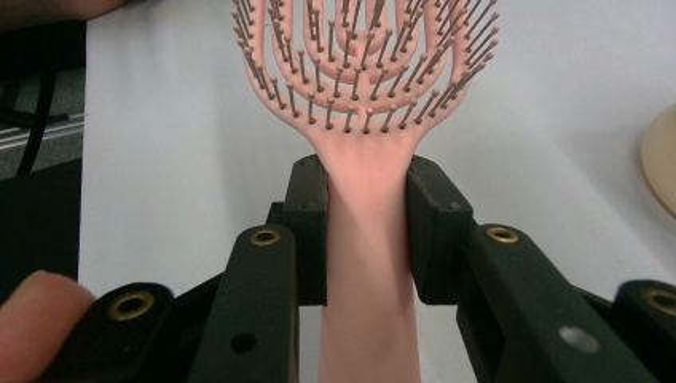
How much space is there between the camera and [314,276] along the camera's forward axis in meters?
0.079

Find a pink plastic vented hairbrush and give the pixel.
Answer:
(362,96)

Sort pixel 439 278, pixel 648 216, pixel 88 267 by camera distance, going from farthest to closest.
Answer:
pixel 648 216 > pixel 88 267 > pixel 439 278

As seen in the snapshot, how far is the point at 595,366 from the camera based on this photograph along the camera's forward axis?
0.044 meters

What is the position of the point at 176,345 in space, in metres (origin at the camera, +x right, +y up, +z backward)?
(-0.029, -0.028, -0.062)

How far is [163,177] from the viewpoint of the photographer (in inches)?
7.56

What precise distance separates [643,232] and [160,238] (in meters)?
0.247

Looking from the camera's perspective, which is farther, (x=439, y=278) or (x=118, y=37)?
(x=118, y=37)

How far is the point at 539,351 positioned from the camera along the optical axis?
48 mm

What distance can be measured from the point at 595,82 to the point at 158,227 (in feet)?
0.977

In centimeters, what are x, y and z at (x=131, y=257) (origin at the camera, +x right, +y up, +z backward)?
(-9.9, -3.2, -16.6)

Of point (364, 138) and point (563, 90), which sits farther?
point (563, 90)

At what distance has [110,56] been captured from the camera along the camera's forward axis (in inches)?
9.83

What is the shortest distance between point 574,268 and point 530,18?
22.4cm

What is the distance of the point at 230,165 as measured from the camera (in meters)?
0.198

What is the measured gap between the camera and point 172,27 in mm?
270

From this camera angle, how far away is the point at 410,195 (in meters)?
0.096

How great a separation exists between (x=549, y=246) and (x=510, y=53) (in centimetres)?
16.0
